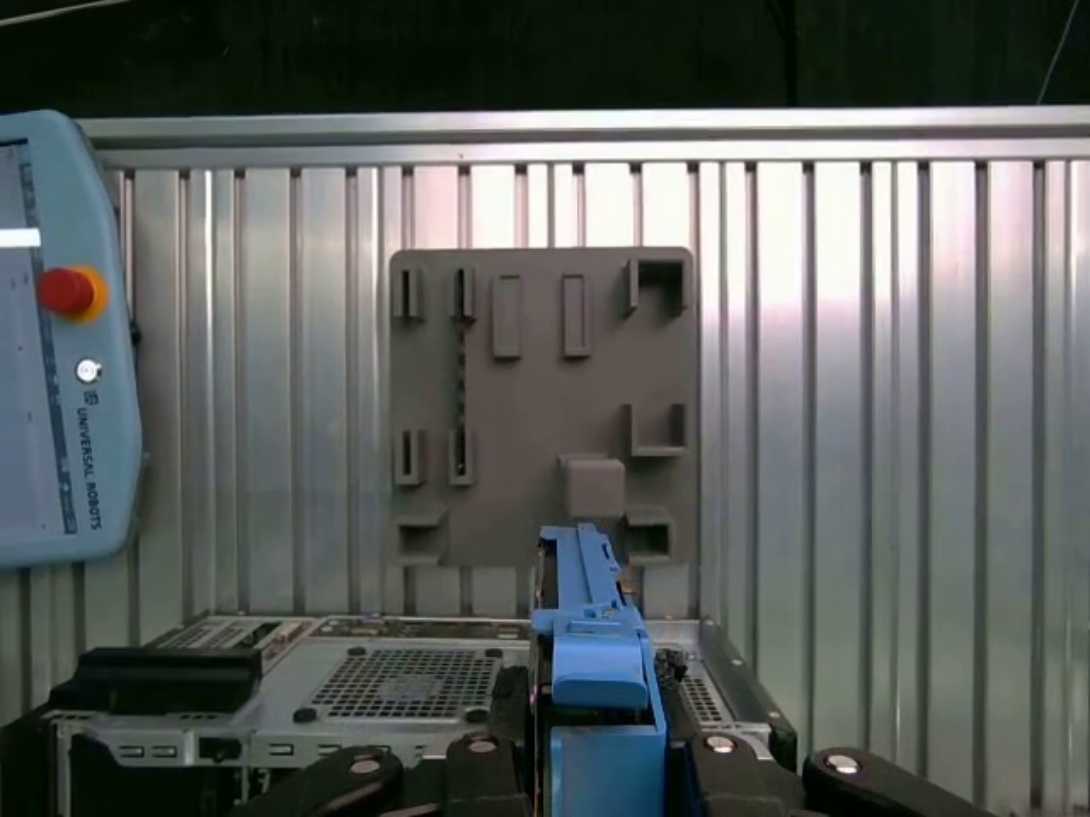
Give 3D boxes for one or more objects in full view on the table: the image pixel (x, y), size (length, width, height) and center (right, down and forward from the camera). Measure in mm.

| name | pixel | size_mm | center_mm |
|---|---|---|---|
| gray plastic fixture plate | [532, 390] | [213, 203, 144] | [0, -1, 395] |

